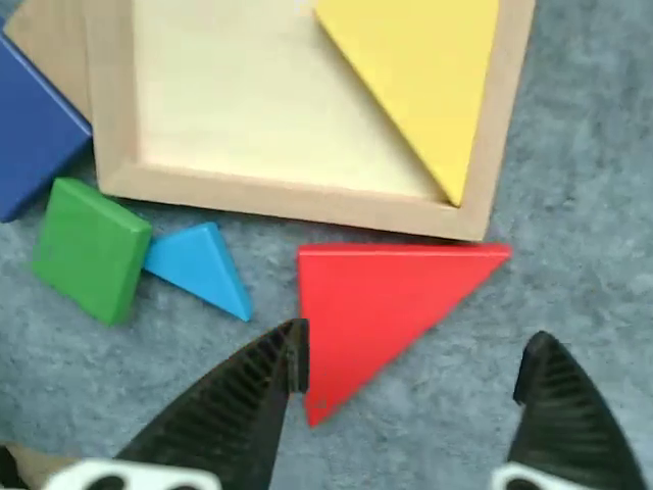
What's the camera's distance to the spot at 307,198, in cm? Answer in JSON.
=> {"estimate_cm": 14.0}
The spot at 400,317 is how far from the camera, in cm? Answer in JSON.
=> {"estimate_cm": 15.0}
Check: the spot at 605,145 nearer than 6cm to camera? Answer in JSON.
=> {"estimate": false}
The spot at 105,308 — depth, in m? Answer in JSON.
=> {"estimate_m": 0.147}
